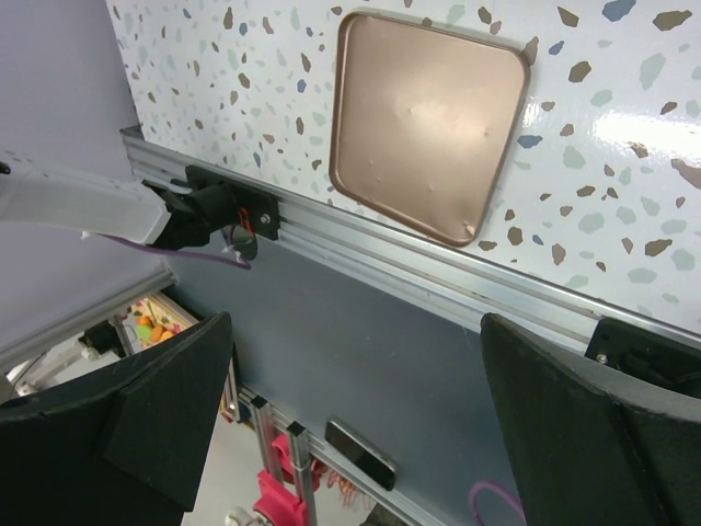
How far does the surface at column 184, row 271 lie from the point of view of this shot? Give it in cm.
Answer:
about 88.1 centimetres
depth from camera for the surface at column 101, row 213
Give it in cm.
Answer:
about 44.8 centimetres
How far away from the viewer does the surface at column 19, row 84 sit? Give it in cm.
Answer:
about 62.6 centimetres
Say the depth of the surface at column 18, row 443. Give it in cm.
Answer:
about 5.7 centimetres
Which one is deeper in the image, the surface at column 115, row 499 or the surface at column 345, row 54?
Answer:
the surface at column 345, row 54
Work out how far the surface at column 19, row 84 is from the surface at column 345, row 54. Give it in cm.
Answer:
about 53.1 centimetres
Determine whether the surface at column 273, row 329 is located at a distance greater than 120 centimetres from the camera. (yes/no)
Answer:
no
how far the surface at column 184, row 271 from the surface at column 101, row 213
Give it in cm.
Answer:
about 44.6 centimetres
